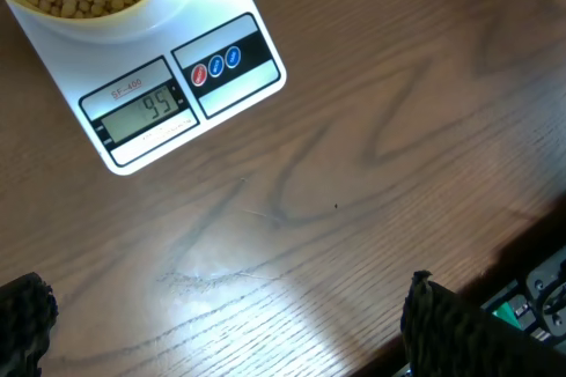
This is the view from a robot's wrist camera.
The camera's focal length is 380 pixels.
fingers to the scale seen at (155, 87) how far
In cm, please. Digits only. Answer: 20
Could you estimate how far the display is from the fingertips of the gripper, in cm? Digits only. Answer: 20
